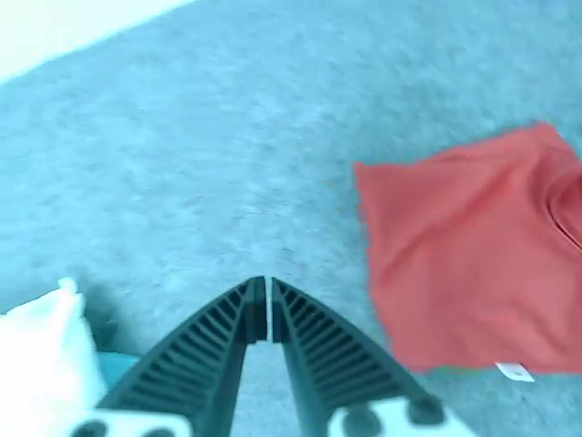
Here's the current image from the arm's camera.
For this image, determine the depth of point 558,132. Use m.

0.300

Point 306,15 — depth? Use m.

0.317

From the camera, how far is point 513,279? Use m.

0.278

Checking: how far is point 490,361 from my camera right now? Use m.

0.278

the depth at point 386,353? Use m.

0.095

